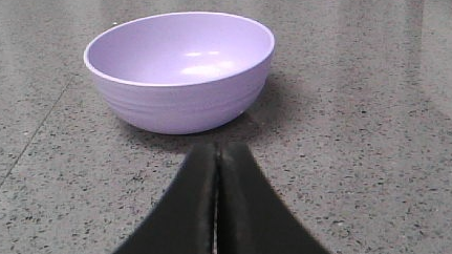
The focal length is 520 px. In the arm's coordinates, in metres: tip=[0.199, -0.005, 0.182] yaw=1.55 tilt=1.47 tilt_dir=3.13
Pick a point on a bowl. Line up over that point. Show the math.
Bowl: at (176, 72)
Spot straight below the gripper: below the picture
Error right in the picture ≈ -0.039 m
Error up in the picture ≈ 0.268 m
Picture right, in the arm's axes = (cos(yaw), sin(yaw)) = (cos(1.55), sin(1.55)) = (0.021, 1.000)
Picture up, in the arm's axes = (-sin(yaw), cos(yaw)) = (-1.000, 0.021)
Move = error right × picture right + error up × picture up = -0.039 × (0.021, 1.000) + 0.268 × (-1.000, 0.021) = (-0.269, -0.033) m
Goal = tip + move = (0.199, -0.005) + (-0.269, -0.033) = (-0.070, -0.038) m
Distance to move = √((-0.269)² + (-0.033)²) = 0.271 m
Lined up before the move (within 0.02 m)? 0.271 ≥ 0.02, so no
